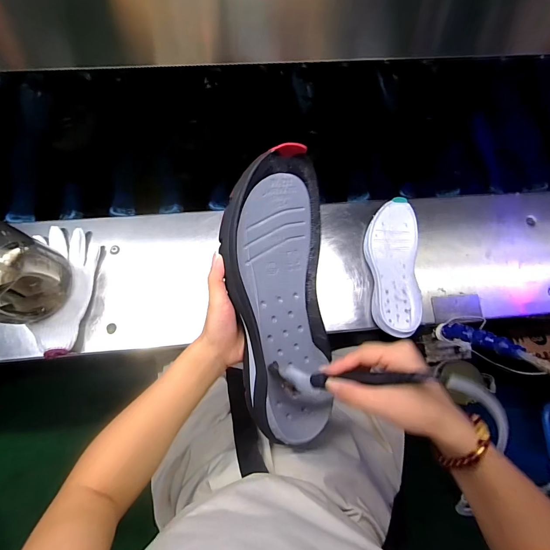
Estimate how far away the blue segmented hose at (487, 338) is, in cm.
50.4
